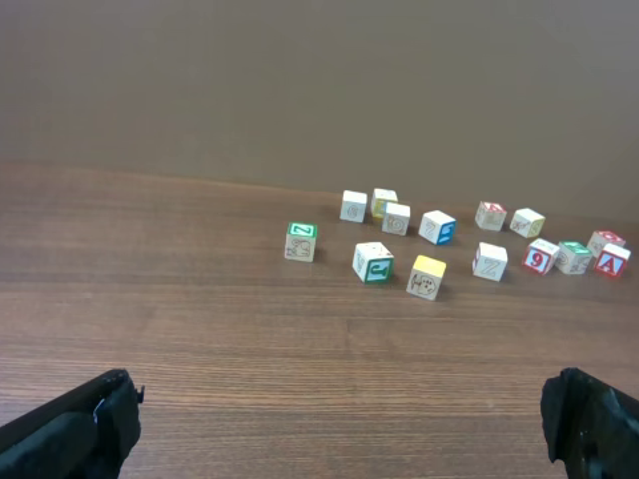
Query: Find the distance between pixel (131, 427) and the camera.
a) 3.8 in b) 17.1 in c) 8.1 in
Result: a
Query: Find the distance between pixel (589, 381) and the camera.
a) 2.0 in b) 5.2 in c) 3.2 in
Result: c
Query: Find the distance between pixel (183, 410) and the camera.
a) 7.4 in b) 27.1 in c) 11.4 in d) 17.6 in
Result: c
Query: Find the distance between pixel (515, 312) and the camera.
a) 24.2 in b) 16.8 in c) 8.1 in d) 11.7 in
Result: b
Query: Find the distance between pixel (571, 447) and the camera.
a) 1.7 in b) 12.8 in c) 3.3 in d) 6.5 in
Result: c
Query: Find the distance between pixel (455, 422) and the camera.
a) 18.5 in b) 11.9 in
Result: b
